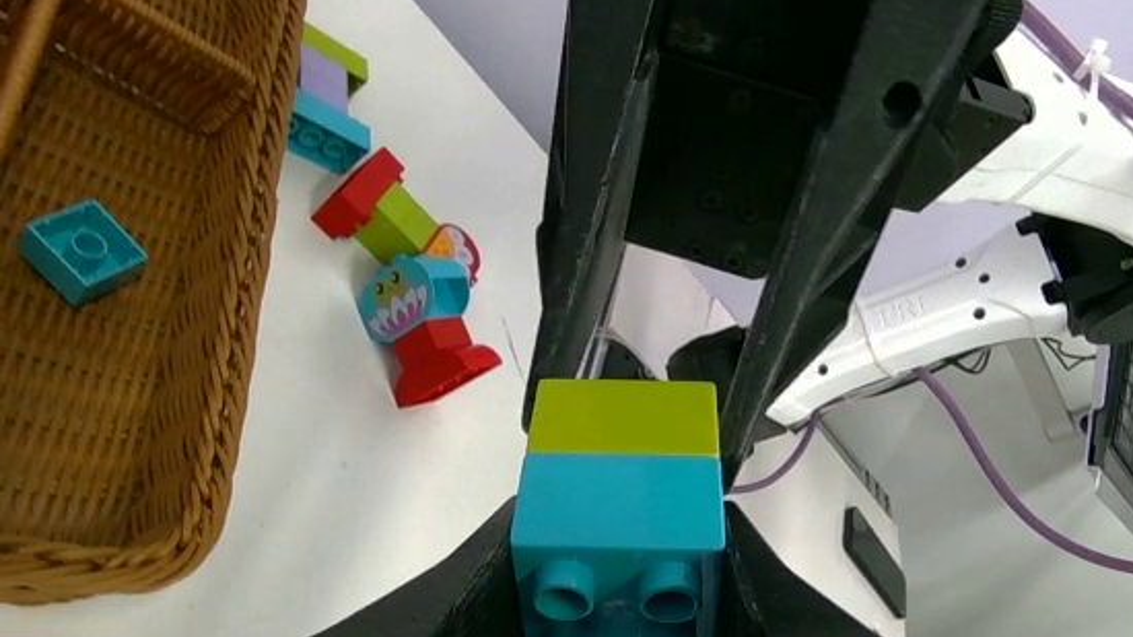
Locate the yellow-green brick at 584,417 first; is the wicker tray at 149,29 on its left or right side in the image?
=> left
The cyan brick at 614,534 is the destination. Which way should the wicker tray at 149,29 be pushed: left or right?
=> right
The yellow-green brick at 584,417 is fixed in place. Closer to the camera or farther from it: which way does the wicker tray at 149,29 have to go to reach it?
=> closer
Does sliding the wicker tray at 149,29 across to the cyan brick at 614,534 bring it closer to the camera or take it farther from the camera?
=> closer
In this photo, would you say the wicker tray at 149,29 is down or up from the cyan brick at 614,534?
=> up
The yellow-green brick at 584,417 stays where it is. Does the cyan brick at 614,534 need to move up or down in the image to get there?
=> up
